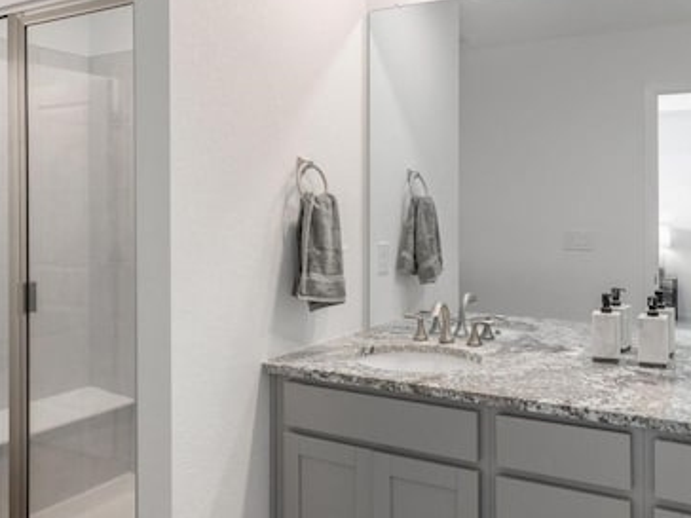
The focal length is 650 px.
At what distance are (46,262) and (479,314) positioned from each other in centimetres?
151

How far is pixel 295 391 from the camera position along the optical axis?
2081 mm

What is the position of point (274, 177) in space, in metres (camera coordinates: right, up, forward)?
(-0.22, 0.27, 2.09)

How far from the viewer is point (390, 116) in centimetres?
245

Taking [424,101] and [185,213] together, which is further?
[424,101]

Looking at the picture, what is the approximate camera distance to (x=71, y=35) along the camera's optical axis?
2.18m

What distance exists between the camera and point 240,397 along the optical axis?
2.04 m

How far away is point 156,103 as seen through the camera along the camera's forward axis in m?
1.76

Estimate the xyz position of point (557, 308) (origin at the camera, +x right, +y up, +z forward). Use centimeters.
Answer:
(73, -17, 220)

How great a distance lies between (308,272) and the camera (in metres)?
2.11

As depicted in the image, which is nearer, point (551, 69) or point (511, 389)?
point (511, 389)

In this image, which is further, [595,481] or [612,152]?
[612,152]

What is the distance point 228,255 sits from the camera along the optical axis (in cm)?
195

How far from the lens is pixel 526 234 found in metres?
2.20

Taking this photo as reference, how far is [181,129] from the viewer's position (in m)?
1.77

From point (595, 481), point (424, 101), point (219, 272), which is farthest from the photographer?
point (424, 101)

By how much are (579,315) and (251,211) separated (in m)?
1.14

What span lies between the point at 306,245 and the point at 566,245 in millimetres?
866

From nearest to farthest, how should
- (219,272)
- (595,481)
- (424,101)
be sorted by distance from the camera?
(595,481)
(219,272)
(424,101)

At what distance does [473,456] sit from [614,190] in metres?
0.95

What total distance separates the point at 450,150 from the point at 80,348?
1467 mm

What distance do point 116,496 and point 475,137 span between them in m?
1.69

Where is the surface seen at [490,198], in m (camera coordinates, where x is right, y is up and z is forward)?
(0.52, 0.22, 2.26)
